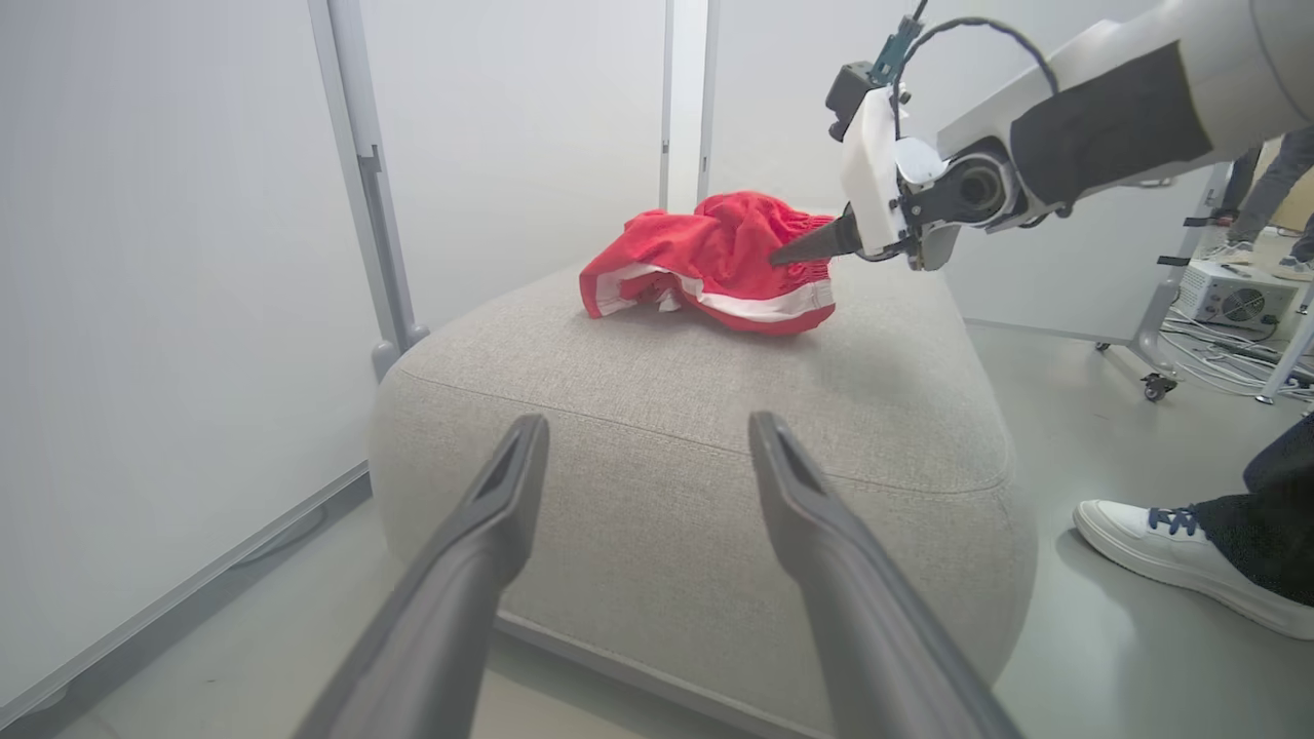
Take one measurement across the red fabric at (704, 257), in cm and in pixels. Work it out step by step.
Actual size ≈ 18.0 cm
Edge pixels: (606, 248), (826, 269)
Apparent size = √((826 - 606)² + (269 - 248)²) = 221 px
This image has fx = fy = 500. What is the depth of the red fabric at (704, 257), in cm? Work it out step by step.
Depth = focal length × actual size / apparent size = 500 × 18.0 / 221 = 40.7 cm
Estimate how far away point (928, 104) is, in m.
1.130
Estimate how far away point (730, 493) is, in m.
0.325
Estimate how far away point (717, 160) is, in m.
1.394
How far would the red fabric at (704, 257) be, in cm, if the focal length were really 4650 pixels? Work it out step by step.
Depth = focal length × actual size / apparent size = 4650 × 18.0 / 221 = 378.7 cm
